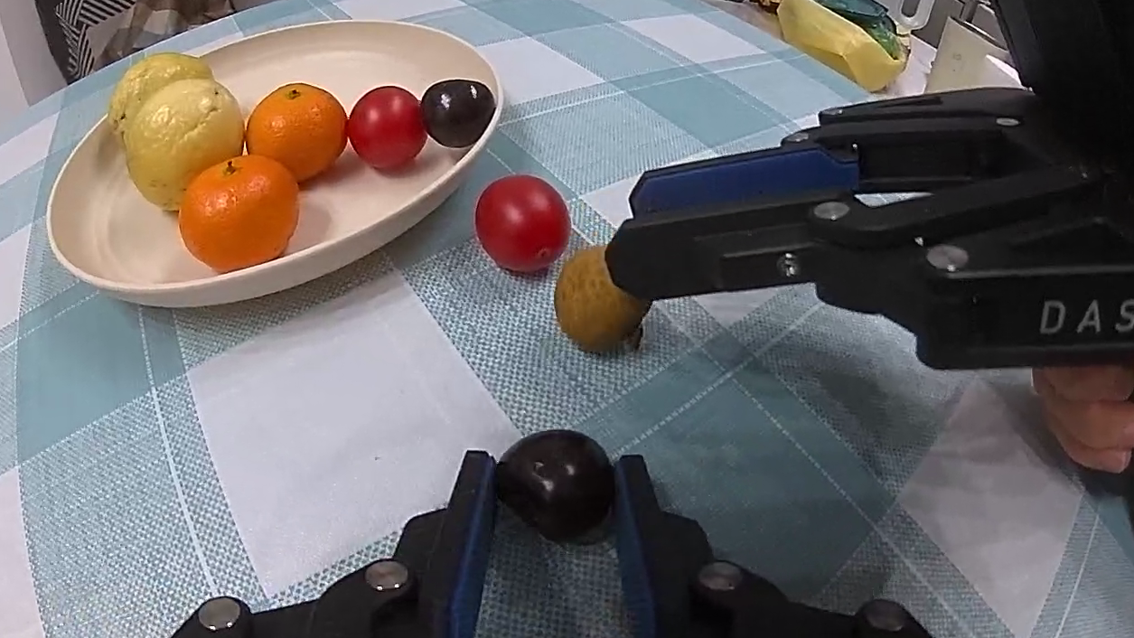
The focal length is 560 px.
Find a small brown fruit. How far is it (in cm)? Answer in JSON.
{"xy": [595, 311], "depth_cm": 14.2}
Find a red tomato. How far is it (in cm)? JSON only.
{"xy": [520, 217], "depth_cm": 16.1}
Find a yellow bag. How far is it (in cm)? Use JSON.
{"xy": [821, 33], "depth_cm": 50.9}
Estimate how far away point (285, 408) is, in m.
0.140
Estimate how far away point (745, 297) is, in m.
0.181
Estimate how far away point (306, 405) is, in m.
0.141
